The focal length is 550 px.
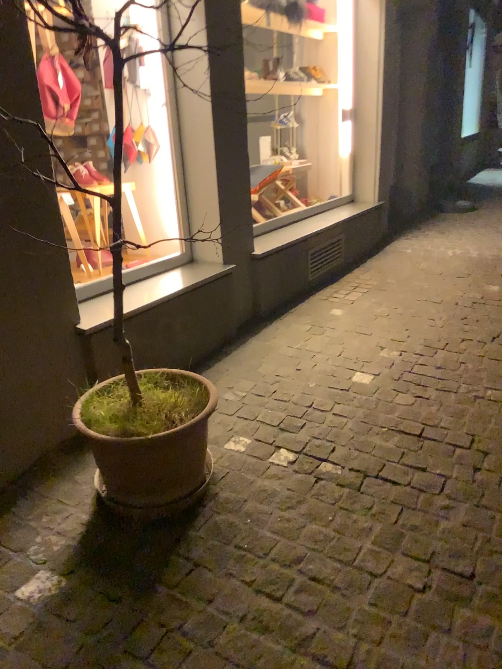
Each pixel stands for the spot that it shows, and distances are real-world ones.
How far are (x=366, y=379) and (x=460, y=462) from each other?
72 cm

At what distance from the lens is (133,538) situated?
1.79m

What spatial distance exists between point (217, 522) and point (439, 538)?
0.71 metres

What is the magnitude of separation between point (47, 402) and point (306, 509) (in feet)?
3.61

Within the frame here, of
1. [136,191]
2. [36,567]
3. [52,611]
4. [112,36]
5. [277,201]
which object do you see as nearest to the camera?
[112,36]

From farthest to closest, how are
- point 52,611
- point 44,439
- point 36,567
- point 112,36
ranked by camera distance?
point 44,439, point 36,567, point 52,611, point 112,36

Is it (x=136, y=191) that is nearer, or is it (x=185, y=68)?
(x=185, y=68)

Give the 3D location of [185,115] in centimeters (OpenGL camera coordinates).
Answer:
(-35, 114, -299)

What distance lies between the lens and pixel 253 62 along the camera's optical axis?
426cm

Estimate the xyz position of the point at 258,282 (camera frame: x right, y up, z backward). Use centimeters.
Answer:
(6, 28, -349)

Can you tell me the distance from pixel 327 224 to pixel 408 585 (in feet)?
10.3

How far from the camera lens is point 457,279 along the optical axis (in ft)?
13.4

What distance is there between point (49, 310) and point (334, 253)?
2.69m

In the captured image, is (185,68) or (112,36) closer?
(112,36)

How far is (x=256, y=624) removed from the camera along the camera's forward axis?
148 cm

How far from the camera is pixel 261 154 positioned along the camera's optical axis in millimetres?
4551

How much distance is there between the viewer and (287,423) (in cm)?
239

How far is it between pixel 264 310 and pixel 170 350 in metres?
0.97

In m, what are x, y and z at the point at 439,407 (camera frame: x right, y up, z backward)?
(0.85, -0.36, -2.47)

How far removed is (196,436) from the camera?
185 cm

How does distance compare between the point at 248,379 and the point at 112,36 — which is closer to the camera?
the point at 112,36

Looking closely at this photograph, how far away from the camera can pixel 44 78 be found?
285 centimetres

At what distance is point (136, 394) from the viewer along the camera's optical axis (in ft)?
6.32
